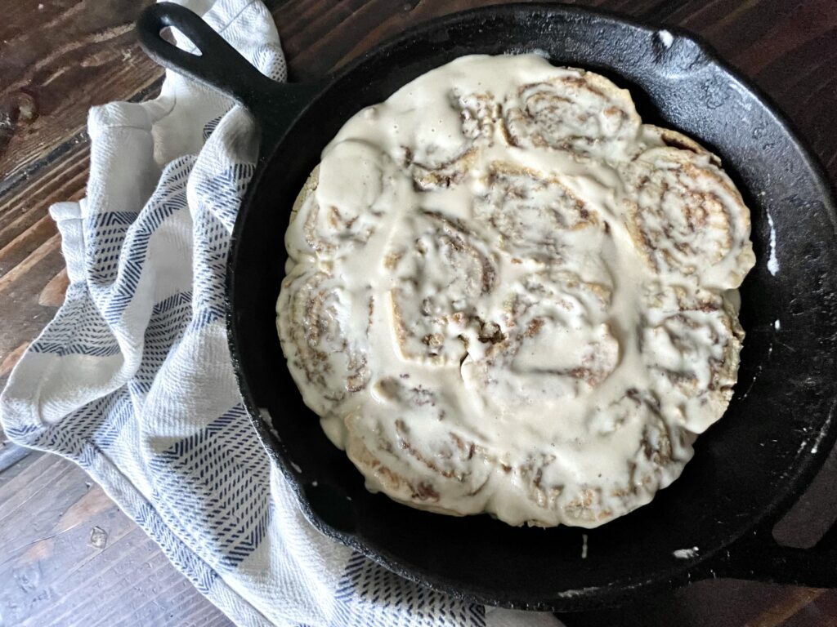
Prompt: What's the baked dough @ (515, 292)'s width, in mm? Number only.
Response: 252

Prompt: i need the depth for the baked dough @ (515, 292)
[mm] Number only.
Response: 490

